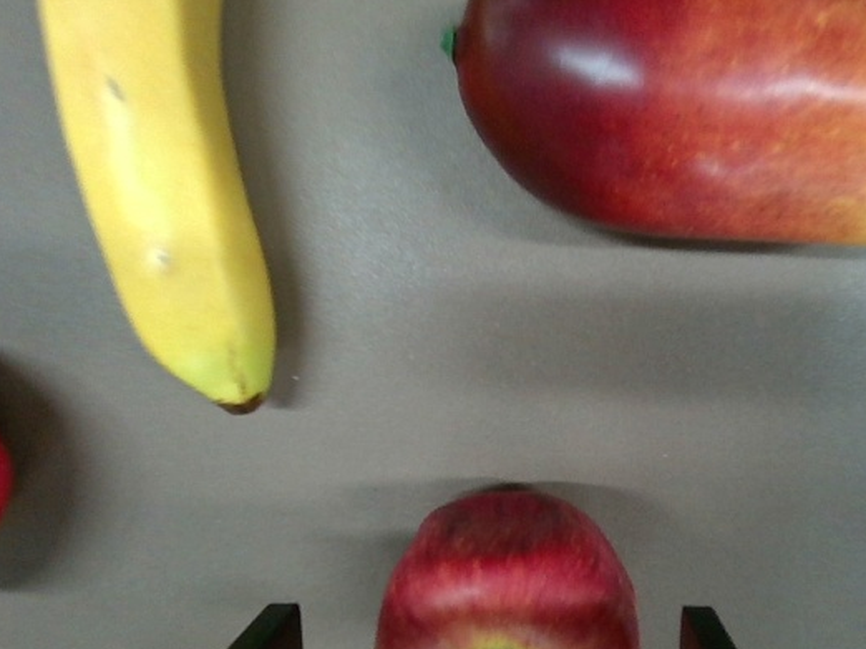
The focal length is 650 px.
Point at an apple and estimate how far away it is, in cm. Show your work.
Pixel: (510, 636)
Endpoints: (377, 638), (637, 638)
Size in pixels = 637 - 377 = 260 px
Physical size: about 6.1 cm
Distance from the camera = focal length * physical size / size in pixels = 650 * 6.1 / 260 = 15.2 cm
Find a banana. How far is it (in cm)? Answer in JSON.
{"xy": [133, 58], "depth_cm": 14.6}
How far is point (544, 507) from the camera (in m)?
0.171
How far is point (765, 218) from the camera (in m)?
0.146
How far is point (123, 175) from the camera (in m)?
0.150
